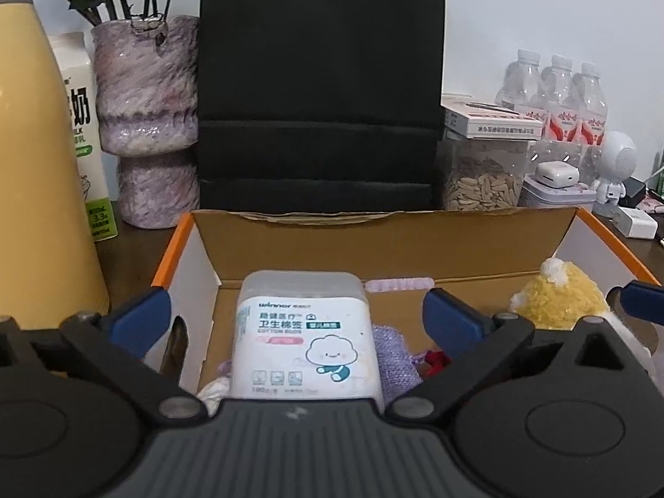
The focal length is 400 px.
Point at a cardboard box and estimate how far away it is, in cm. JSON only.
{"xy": [212, 266], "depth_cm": 29.8}
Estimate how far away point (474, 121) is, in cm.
34.8
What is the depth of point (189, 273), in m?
0.249
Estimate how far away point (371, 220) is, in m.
0.282
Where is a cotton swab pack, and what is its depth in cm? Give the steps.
Location: (303, 333)
Endpoints: (235, 331), (375, 342)
Apparent size = √((375 - 235)² + (342 - 331)²) = 140 px
Physical size ≈ 6.2 cm
Distance from the camera = focal length · physical size / apparent size = 400 · 6.2 / 140 = 17.7 cm
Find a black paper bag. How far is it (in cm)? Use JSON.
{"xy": [322, 68], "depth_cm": 38.1}
